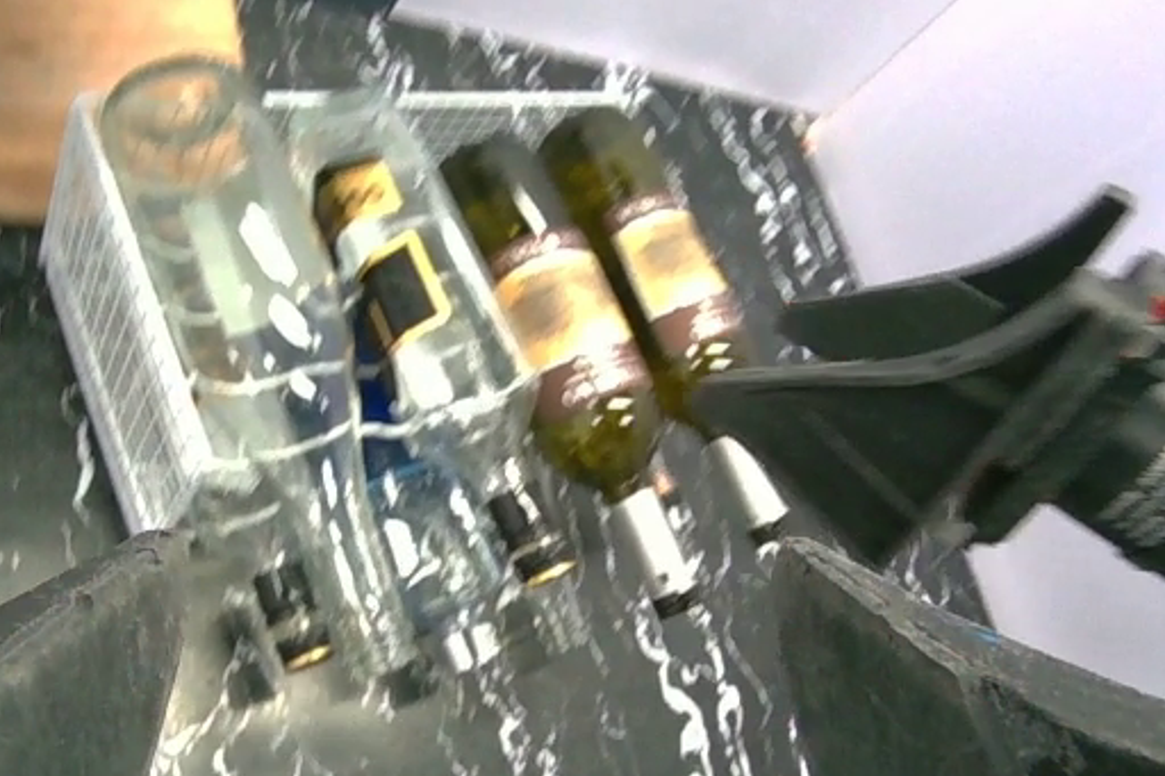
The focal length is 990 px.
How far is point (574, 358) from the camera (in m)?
0.532
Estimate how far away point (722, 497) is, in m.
0.780
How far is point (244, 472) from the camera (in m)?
0.453
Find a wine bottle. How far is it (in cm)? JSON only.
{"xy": [592, 422], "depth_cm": 53.5}
